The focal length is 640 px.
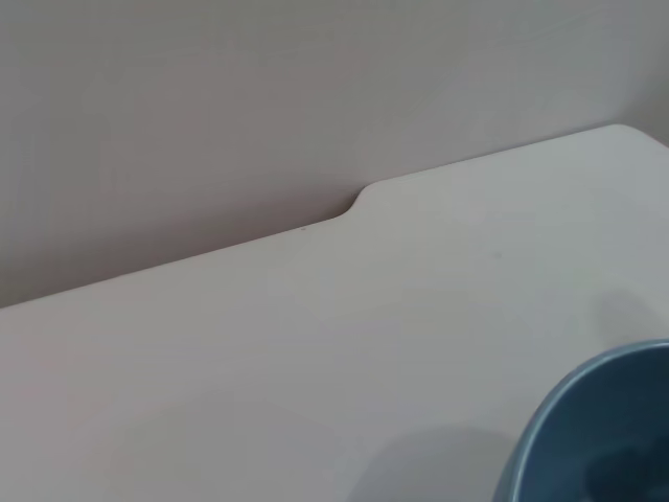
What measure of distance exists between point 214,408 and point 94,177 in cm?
12.9

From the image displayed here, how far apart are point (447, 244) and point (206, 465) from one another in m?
0.23

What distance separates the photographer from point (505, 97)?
503mm

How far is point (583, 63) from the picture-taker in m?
0.55

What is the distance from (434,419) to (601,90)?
0.42 meters

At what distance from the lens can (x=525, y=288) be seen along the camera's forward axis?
1.376ft

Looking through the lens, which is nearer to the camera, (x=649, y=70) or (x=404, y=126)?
(x=404, y=126)

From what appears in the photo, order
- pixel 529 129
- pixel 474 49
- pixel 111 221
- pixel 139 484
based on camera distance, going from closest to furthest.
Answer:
pixel 139 484
pixel 111 221
pixel 474 49
pixel 529 129

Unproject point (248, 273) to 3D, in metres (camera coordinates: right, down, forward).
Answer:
(-0.046, 0.012, 0.371)

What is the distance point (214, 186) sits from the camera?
37.4 cm

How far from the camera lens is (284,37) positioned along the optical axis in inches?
13.00

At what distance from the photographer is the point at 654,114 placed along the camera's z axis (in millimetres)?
719

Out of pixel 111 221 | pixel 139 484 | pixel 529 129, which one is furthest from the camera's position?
pixel 529 129

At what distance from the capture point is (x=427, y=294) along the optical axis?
1.287 feet

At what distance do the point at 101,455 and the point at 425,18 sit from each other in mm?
296

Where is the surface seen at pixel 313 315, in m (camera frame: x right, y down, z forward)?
(-0.008, 0.034, 0.355)

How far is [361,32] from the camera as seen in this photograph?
0.36 meters

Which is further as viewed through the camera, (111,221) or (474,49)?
(474,49)

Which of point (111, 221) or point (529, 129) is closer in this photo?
point (111, 221)

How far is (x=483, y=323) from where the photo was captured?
1.258ft

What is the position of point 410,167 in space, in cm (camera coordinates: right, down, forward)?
(6.4, -6.6, 49.0)

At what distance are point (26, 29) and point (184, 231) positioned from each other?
0.15 metres

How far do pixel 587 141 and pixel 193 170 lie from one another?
1.385ft
